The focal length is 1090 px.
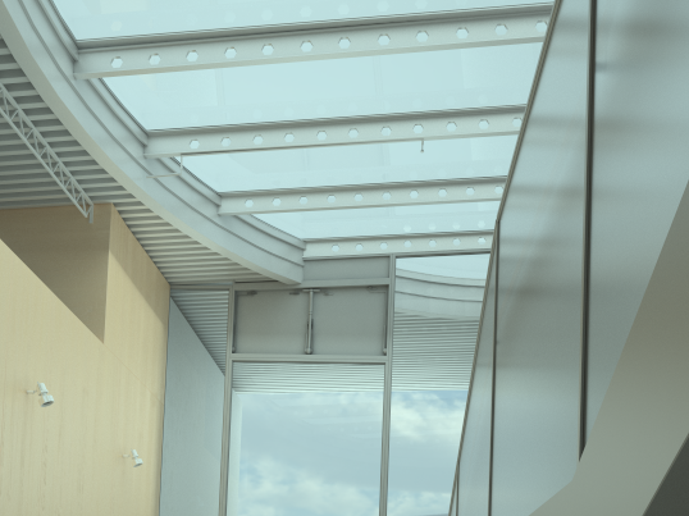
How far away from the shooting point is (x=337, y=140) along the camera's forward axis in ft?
35.7

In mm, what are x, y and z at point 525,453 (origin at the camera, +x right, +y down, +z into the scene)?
(400, 423, 2397)

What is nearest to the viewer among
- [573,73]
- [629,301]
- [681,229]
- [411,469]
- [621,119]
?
[681,229]

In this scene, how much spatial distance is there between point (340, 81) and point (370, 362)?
4.44 m

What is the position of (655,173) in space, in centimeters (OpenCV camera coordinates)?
(36, -9, 137)

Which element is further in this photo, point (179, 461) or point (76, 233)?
point (179, 461)

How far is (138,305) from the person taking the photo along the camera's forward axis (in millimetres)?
12318

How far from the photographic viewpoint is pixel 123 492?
11379 mm

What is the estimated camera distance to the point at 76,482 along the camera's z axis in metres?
9.64

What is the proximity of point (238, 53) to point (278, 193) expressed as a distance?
3.42 metres

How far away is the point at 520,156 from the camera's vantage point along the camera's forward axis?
2.92 metres

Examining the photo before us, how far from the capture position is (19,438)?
8205 mm

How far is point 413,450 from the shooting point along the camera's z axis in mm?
13283

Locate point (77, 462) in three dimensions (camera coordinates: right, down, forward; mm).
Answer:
(-2430, 1808, 9711)

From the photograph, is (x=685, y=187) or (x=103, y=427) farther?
(x=103, y=427)

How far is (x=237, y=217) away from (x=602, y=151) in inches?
446

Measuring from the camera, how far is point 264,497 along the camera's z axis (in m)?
13.2

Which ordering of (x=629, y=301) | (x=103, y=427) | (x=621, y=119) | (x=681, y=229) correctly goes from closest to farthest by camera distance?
(x=681, y=229)
(x=629, y=301)
(x=621, y=119)
(x=103, y=427)

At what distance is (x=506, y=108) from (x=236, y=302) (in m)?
4.65

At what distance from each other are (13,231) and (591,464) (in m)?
10.4

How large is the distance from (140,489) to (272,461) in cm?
186

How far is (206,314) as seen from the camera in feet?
45.8

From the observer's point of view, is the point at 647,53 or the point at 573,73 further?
the point at 573,73
